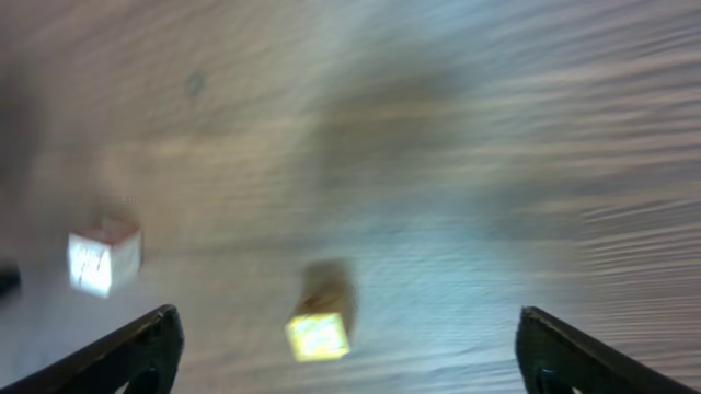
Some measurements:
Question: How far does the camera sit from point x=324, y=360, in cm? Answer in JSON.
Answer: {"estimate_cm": 25.5}

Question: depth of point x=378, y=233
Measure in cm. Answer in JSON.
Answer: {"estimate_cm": 21.5}

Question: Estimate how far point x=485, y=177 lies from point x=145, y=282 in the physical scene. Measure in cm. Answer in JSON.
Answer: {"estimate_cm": 24.6}

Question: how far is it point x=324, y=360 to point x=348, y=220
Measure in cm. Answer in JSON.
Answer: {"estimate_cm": 11.3}

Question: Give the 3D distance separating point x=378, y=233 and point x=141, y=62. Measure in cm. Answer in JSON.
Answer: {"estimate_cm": 17.1}

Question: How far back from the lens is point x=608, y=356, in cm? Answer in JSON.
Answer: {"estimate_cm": 6.5}

